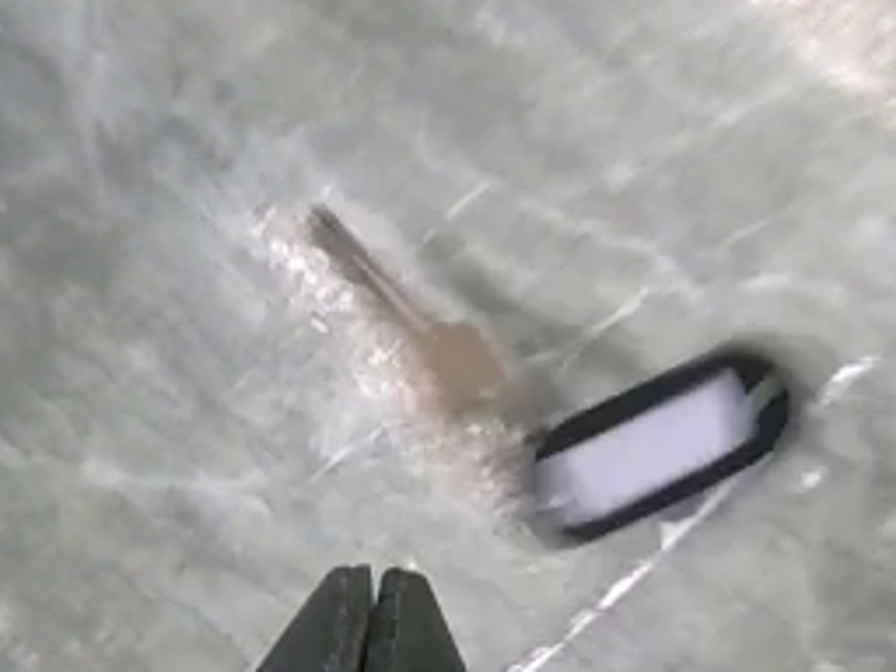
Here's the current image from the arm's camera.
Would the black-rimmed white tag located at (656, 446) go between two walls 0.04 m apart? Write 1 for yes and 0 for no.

1

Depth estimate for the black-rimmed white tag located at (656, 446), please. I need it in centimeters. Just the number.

23.0

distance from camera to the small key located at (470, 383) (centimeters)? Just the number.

24.2

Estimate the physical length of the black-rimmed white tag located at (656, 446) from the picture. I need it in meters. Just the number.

0.047

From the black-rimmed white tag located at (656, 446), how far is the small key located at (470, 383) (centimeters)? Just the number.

3.5

